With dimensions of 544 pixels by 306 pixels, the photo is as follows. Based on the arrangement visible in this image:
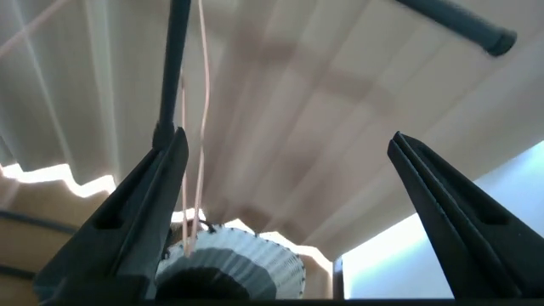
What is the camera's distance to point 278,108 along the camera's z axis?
696mm

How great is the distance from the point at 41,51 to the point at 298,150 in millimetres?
683

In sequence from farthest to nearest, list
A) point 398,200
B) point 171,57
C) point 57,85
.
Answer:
point 398,200
point 57,85
point 171,57

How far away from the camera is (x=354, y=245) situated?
1.16 metres

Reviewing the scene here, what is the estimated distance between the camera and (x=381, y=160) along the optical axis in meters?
0.79

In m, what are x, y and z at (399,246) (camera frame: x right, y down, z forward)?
(0.441, 0.314, 0.951)

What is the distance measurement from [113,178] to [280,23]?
34.66 inches

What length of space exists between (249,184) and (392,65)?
0.58 metres

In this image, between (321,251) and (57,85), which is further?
(321,251)

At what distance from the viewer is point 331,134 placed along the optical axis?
0.74 metres

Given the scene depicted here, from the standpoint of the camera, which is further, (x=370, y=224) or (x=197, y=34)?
(x=370, y=224)

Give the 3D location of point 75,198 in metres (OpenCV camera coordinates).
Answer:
(-0.736, 0.160, 1.027)

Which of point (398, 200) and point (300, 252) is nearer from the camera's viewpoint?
point (398, 200)

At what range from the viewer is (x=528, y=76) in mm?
552

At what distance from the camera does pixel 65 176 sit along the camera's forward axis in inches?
41.09

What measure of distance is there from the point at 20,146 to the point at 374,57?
1138 mm

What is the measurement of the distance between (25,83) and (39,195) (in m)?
0.46

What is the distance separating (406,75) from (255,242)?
1.854ft

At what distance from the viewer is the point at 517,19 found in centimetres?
47.8

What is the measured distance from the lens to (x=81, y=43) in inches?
24.38

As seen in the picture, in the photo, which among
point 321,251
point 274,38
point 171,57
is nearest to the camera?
point 171,57

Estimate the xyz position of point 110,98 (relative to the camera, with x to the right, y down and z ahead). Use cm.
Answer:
(-42.6, -15.2, 72.4)

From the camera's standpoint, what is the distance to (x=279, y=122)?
734mm
